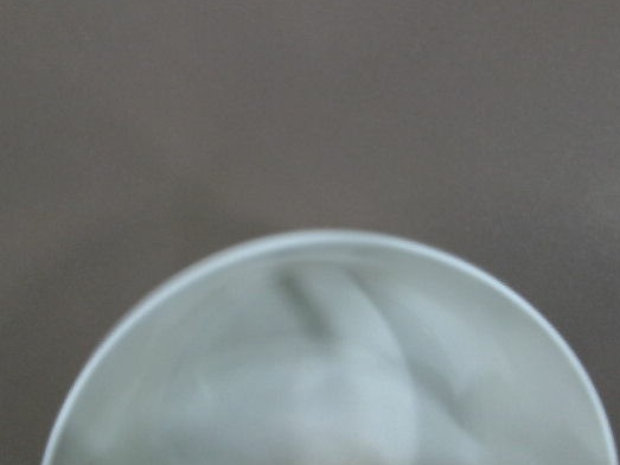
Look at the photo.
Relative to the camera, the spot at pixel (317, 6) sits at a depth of 148 millimetres.
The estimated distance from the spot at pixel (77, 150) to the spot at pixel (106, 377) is 61 millimetres.
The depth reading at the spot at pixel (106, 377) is 144 millimetres.
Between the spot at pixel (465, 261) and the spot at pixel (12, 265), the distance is 126 millimetres.
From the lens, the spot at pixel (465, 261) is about 157 millimetres away.
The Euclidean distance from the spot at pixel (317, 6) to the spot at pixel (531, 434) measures 127 millimetres.
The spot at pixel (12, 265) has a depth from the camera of 148 millimetres.
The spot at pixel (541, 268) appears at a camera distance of 160 millimetres.
